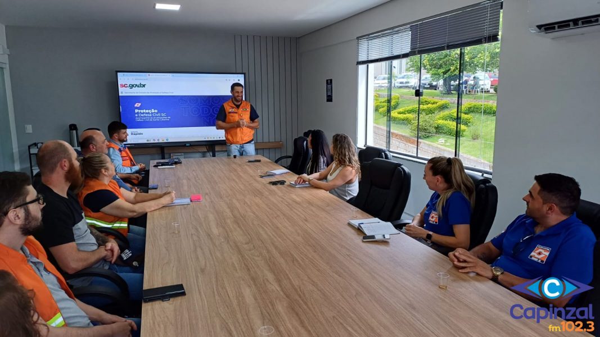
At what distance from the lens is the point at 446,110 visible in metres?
4.66

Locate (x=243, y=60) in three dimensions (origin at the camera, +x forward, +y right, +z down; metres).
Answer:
(7.96, -1.13, -2.13)

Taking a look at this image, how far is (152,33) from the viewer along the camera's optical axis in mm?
7312

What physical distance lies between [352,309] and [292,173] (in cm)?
302

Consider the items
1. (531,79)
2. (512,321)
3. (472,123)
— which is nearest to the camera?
(512,321)

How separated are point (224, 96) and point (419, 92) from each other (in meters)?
3.93

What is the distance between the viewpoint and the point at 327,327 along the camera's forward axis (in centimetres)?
144

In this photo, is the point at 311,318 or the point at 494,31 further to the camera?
the point at 494,31

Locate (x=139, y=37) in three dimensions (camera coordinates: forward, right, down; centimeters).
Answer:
(725, -290, -236)

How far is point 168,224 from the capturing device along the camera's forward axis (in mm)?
2691

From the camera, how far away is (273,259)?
6.74 ft

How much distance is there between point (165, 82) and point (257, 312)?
6483mm

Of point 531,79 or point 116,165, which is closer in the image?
point 531,79

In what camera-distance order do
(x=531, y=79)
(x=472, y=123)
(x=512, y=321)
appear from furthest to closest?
1. (x=472, y=123)
2. (x=531, y=79)
3. (x=512, y=321)

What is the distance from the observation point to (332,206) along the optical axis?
10.1 ft

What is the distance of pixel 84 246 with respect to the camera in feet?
7.77

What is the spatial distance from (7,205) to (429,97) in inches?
175

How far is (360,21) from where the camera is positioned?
19.6ft

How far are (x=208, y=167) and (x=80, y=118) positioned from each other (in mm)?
3517

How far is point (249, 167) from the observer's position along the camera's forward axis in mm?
5070

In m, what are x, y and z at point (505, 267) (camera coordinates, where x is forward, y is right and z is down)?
(2.12, 1.09, 0.52)

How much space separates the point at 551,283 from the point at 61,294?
83.6 inches

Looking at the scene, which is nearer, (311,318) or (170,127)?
(311,318)
